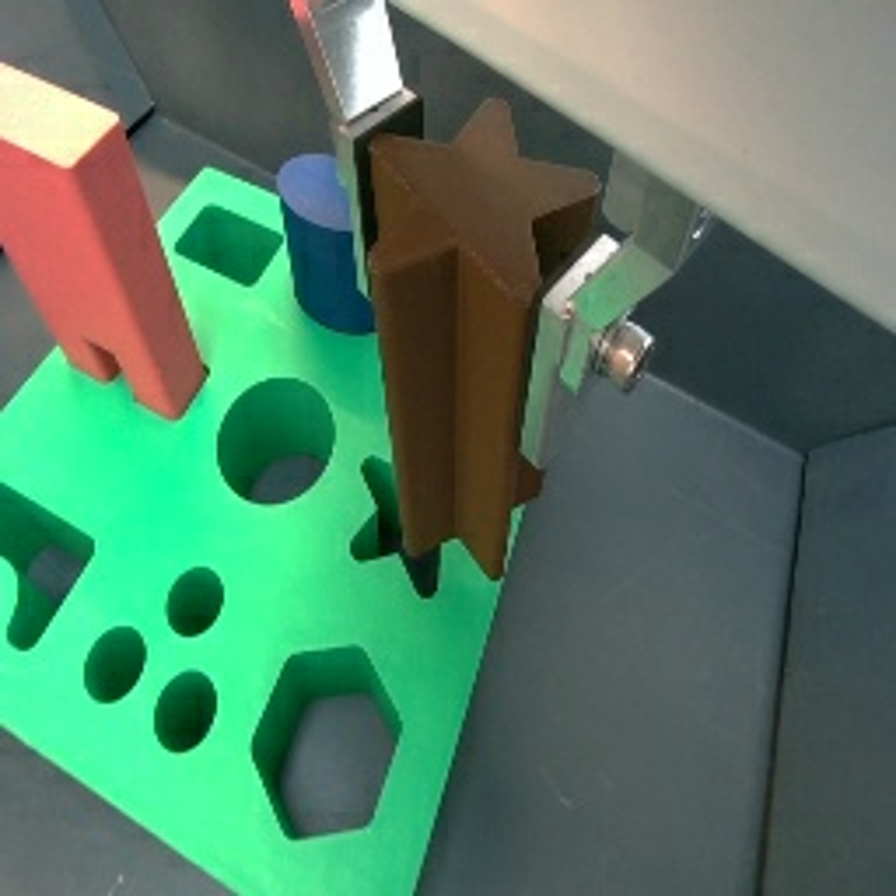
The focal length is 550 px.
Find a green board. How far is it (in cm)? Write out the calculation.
Position in the image: (176, 607)
Opposite edges: (28, 382), (467, 696)
Apparent size = √((467 − 28)² + (696 − 382)²) = 540 px
True size ≈ 22.6 cm
Distance = focal length × true size / apparent size = 550 × 22.6 / 540 = 23.0 cm
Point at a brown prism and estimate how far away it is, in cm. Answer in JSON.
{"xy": [470, 232], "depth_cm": 11.8}
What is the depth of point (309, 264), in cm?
25.2
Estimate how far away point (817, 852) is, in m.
0.216
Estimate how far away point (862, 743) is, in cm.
22.6
